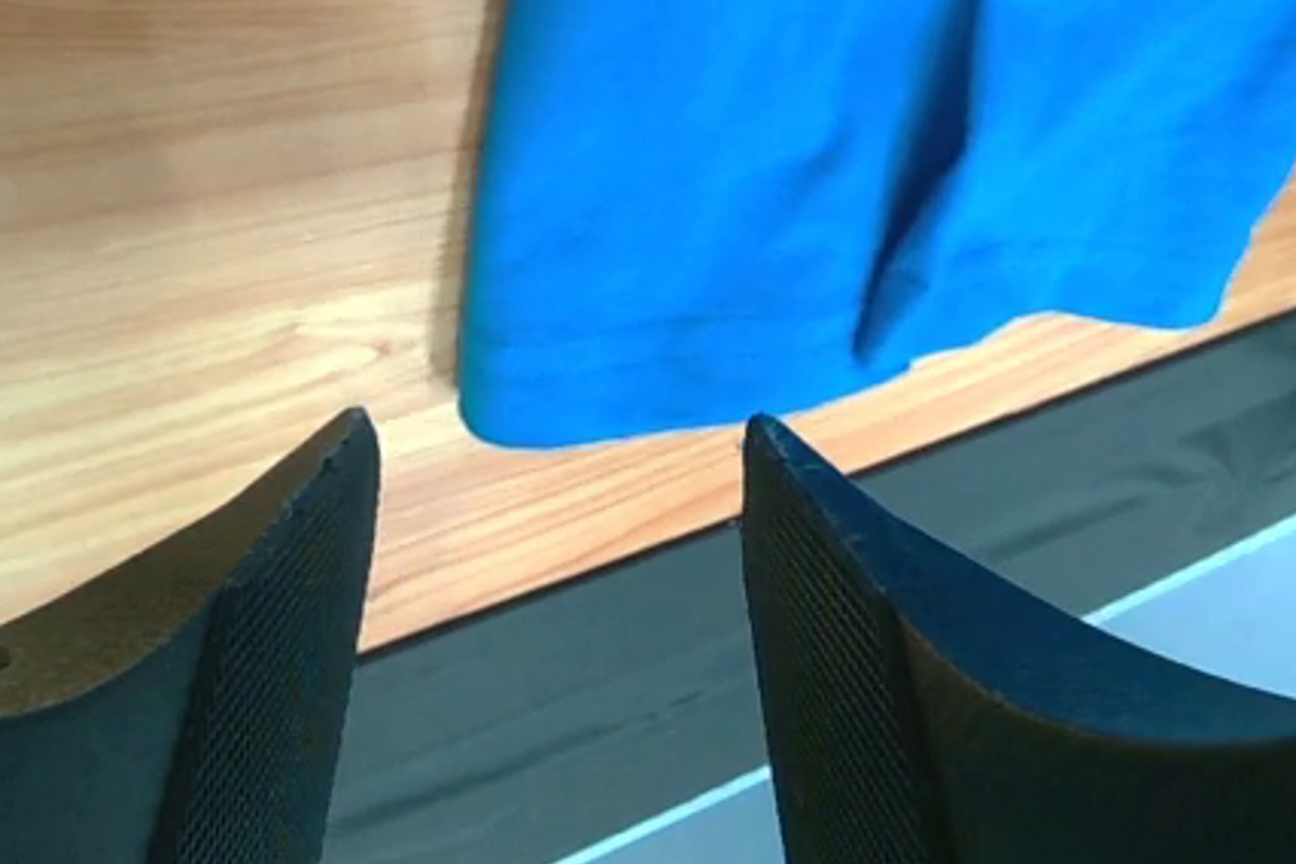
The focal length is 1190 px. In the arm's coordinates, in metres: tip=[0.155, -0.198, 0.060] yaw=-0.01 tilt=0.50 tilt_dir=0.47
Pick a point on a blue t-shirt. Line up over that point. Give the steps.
Blue t-shirt: pixel (911, 4)
Going straight down, the gripper lands at: (411, 231)
Offset right in the image ~ 0.089 m
Offset up in the image ~ 0.024 m
Image right, in the arm's axes = (cos(yaw), sin(yaw)) = (cos(-0.01), sin(-0.01)) = (1.000, -0.010)
Image up, in the arm's axes = (-sin(yaw), cos(yaw)) = (0.010, 1.000)
Move = offset right * image right + offset up * image up = 0.089 * (1.000, -0.010) + 0.024 * (0.010, 1.000) = (0.089, 0.023) m
New position = tip + move = (0.155, -0.198) + (0.089, 0.023) = (0.244, -0.175) m
Length of the move = sqrt(0.089**2 + 0.023**2) = 0.092 m
Lined up to begin with (within 0.02 m)? 0.092 >= 0.02, so no
